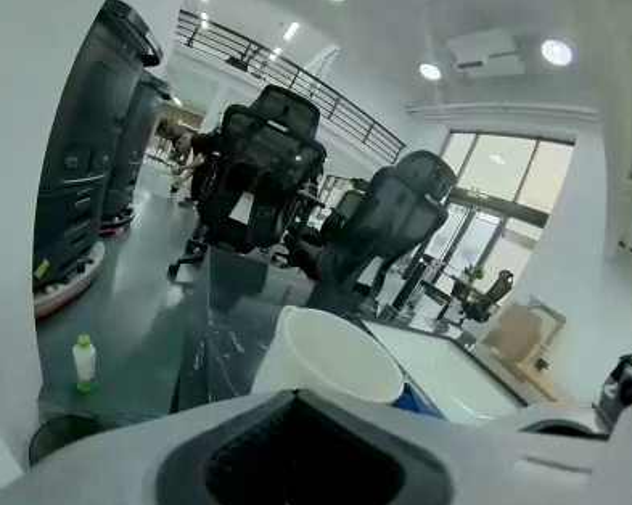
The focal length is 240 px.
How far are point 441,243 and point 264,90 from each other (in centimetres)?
563.0

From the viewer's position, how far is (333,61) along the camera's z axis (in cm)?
524.3

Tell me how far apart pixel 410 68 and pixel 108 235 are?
731.5 centimetres

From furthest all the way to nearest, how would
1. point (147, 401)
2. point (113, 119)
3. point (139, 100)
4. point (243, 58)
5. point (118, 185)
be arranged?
point (243, 58) → point (118, 185) → point (139, 100) → point (113, 119) → point (147, 401)

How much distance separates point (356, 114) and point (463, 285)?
5.410 metres

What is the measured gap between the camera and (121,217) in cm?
130.7

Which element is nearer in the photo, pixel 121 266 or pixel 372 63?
pixel 121 266

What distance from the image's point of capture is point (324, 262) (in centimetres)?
113.0

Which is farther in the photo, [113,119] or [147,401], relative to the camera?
[113,119]

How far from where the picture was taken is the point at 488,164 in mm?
5141

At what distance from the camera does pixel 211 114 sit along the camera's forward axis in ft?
15.400

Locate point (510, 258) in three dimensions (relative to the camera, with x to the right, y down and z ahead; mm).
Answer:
(3990, 40, 4325)

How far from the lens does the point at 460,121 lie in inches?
219.89

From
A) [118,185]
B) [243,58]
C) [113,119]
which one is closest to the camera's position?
[113,119]

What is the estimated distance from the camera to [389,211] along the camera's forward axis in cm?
103.6

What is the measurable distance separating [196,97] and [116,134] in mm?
5278

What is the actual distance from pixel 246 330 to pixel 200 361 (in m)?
0.059

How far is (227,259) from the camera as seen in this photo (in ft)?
1.281

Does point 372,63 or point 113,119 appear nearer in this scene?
point 113,119

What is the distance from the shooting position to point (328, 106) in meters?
5.706

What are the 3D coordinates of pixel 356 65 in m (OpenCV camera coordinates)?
(1.061, -4.688, 5.339)

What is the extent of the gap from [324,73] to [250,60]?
1.786m

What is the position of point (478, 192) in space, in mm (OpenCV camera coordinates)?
(3790, -1457, 5157)
